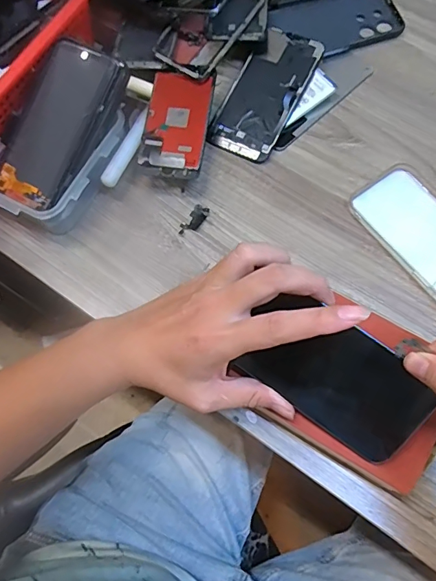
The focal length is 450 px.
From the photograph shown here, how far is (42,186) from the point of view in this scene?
1.347 feet

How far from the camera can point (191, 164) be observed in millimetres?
435

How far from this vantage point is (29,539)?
483 millimetres

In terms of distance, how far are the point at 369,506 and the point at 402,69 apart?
45.2cm

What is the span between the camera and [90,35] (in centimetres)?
50.0

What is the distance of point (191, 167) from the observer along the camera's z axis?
436mm

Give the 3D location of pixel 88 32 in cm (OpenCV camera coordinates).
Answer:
(-14.2, -28.4, 49.6)

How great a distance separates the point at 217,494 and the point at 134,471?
0.313ft

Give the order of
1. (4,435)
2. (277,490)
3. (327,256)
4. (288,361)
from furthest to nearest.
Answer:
1. (277,490)
2. (288,361)
3. (327,256)
4. (4,435)

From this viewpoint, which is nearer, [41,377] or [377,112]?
[41,377]

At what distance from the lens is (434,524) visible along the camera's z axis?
357mm

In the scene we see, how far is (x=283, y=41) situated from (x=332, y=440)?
0.418 meters

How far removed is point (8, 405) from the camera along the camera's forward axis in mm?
341

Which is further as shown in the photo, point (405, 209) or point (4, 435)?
point (405, 209)

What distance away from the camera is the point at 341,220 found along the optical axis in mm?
446

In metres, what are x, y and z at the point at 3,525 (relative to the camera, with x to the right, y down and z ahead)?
(-0.285, 0.311, 0.599)

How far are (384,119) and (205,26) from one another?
216 millimetres

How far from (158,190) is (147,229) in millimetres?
46

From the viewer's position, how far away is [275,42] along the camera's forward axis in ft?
1.638

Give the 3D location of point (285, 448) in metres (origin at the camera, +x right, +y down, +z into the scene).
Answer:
(0.057, 0.134, 0.381)

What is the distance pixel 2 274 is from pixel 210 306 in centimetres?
70.4

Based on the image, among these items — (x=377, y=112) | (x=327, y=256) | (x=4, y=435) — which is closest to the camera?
(x=4, y=435)

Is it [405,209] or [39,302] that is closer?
[405,209]
